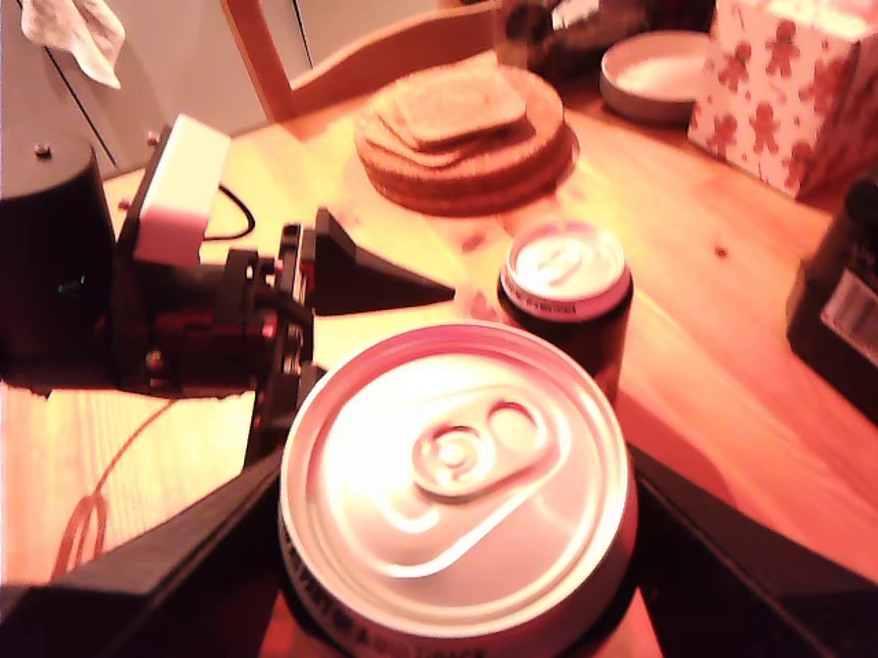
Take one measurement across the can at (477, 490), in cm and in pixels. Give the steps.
True size ≈ 5.3 cm
Endpoints: (280, 490), (634, 490)
Apparent size = 634 - 280 = 354 px
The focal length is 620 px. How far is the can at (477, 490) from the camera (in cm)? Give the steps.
Distance from the camera = focal length * true size / apparent size = 620 * 5.3 / 354 = 9.3 cm
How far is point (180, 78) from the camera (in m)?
1.653
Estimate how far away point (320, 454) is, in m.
0.100
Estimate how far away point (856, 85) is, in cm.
40.5
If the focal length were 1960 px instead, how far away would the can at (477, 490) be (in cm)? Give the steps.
Distance from the camera = focal length * true size / apparent size = 1960 * 5.3 / 354 = 29.3 cm
